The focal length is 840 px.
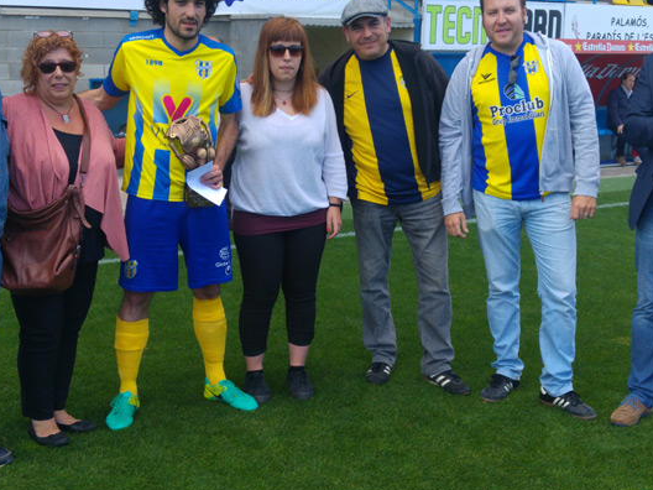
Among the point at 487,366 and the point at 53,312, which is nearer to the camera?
the point at 53,312

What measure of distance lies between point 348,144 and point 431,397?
131cm

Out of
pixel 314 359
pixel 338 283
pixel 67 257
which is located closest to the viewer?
pixel 67 257

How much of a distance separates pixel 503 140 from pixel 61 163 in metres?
1.92

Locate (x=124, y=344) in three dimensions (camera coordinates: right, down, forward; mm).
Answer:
(-903, 444, 3774)

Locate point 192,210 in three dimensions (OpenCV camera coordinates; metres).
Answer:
(-0.58, -0.15, 3.61)

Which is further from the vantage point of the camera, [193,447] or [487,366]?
[487,366]

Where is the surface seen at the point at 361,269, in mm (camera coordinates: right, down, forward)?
(182, 123, 4302)

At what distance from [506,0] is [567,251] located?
1152mm

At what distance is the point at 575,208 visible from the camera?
12.2 feet

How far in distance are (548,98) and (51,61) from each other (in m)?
2.10

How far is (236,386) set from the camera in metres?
4.21

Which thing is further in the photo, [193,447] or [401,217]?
[401,217]

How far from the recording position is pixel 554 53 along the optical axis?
3.70m

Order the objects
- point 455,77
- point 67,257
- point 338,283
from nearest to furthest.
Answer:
point 67,257 → point 455,77 → point 338,283

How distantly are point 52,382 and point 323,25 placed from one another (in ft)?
28.3

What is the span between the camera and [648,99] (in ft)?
11.7

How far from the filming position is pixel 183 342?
4905 millimetres

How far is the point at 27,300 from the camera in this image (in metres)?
3.35

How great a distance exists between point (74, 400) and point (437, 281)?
1857 mm

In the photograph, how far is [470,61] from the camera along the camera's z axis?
3838 mm

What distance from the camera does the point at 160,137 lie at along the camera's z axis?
3507 millimetres

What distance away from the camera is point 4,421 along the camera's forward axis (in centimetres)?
381
